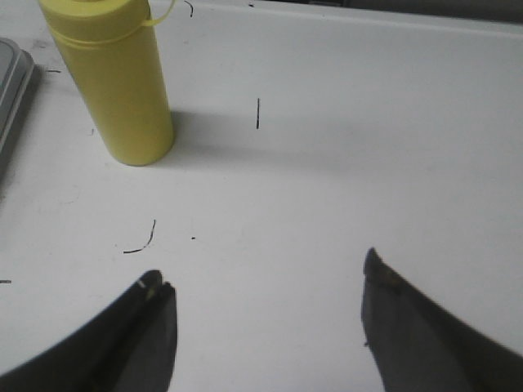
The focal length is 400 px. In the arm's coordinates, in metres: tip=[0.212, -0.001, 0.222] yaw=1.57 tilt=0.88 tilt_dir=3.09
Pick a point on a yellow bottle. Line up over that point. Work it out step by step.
Yellow bottle: at (104, 37)
Where the gripper would land: (253, 370)
Error right in the image ≈ -0.089 m
Error up in the image ≈ 0.164 m
Image right, in the arm's axes = (cos(yaw), sin(yaw)) = (cos(1.57), sin(1.57)) = (0.001, 1.000)
Image up, in the arm's axes = (-sin(yaw), cos(yaw)) = (-1.000, 0.001)
Move = error right × image right + error up × image up = -0.089 × (0.001, 1.000) + 0.164 × (-1.000, 0.001) = (-0.164, -0.089) m
Target = tip + move = (0.212, -0.001) + (-0.164, -0.089) = (0.048, -0.090) m
Distance to move = √((-0.164)² + (-0.089)²) = 0.187 m
Lined up before moving (within 0.02 m)? 0.187 ≥ 0.02, so no
